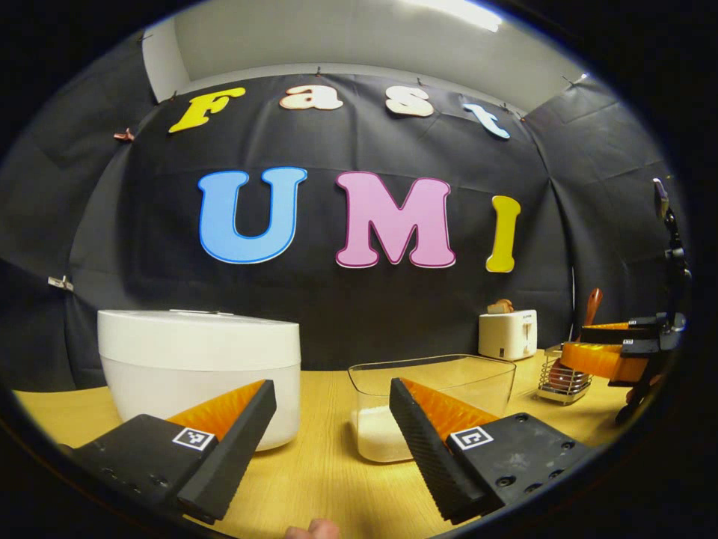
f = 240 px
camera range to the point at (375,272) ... 644 mm
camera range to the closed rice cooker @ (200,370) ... 151 mm
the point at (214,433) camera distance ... 63 mm
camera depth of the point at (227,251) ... 567 mm
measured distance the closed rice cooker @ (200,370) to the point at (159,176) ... 803 mm
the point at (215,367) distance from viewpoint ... 160 mm
